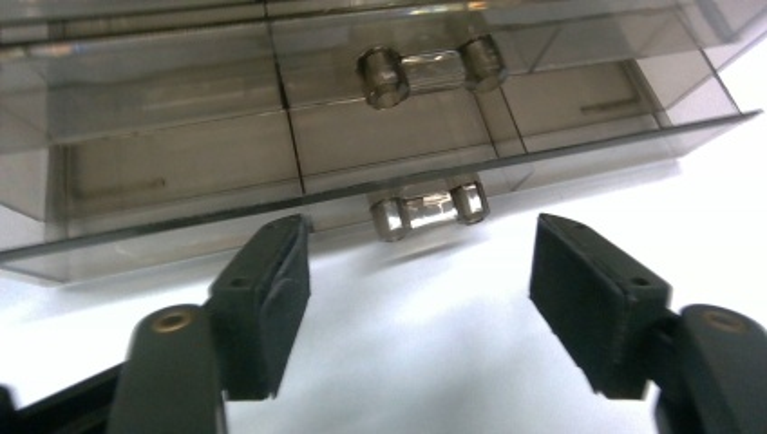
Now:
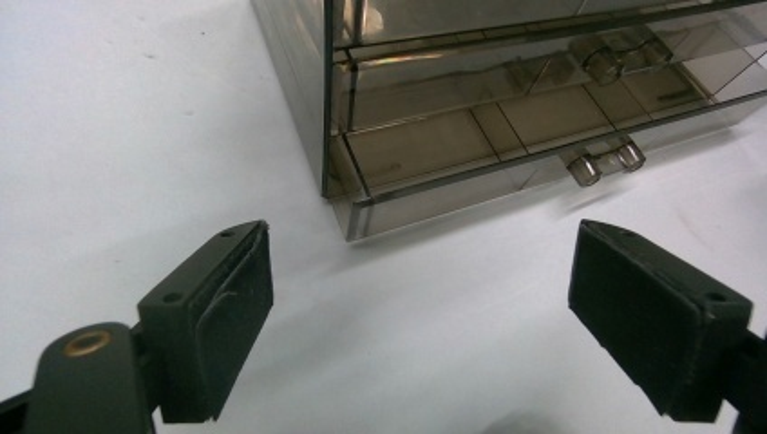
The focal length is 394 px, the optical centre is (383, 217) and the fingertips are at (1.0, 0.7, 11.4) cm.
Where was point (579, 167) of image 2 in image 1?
[382, 215]
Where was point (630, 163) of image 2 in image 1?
[468, 213]
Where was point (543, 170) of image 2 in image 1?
[348, 210]
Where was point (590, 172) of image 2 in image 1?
[391, 226]
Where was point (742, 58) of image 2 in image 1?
[700, 64]
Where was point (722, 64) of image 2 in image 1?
[677, 68]
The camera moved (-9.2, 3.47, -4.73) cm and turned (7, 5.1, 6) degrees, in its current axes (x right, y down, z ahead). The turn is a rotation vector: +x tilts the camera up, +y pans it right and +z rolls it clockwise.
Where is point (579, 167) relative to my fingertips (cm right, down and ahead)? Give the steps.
Same point in image 1: (382, 215)
Lens distortion: small
Corrected for the turn = (382, 215) rotated by (-7, -5.1, -6) degrees = (349, 265)
Disparity in x = 349 - 579 = -230 px
Pixels from centre = 349 - 383 = -34 px
Depth = (focal length × move right - pixels from centre × move ahead) / disparity = (394 × (-9.2) - (-34) × (-4.73)) / (-230) = (-3624.8 - 160.82) / (-230) = -3785.62 / (-230) = 16.5 cm
Right of the camera = (x - centre x) × depth / focal length = (579 - 383) × 16.5 / 394 = 8.2 cm
Down from the camera = (y - centre y) × depth / focal length = (167 - 217) × 16.5 / 394 = -2.1 cm
From the fingertips = (right, down, depth) - fingertips = (8.2, -2.1, 16.5) - (1.0, 0.7, 11.4) = (7.2, -2.8, 5.1) cm
Would closing now pinch that exact spot? no
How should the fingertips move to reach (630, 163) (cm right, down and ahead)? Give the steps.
Same point in image 1: (468, 213)
Lens distortion: small
Corrected for the turn = (468, 213) rotated by (-7, -5.1, -6) degrees = (434, 254)
Disparity in x = 434 - 630 = -196 px
Pixels from centre = 434 - 383 = 51 px
Depth = (focal length × move right - pixels from centre × move ahead) / disparity = (394 × (-9.2) - 51 × (-4.73)) / (-196) = (-3624.8 - (-241.23)) / (-196) = -3383.57 / (-196) = 17.3 cm
Right of the camera = (x - centre x) × depth / focal length = (630 - 383) × 17.3 / 394 = 10.8 cm
Down from the camera = (y - centre y) × depth / focal length = (163 - 217) × 17.3 / 394 = -2.4 cm
From the fingertips = (right, down, depth) - fingertips = (10.8, -2.4, 17.3) - (1.0, 0.7, 11.4) = (9.8, -3.1, 5.9) cm
Would closing now pinch that exact spot? no
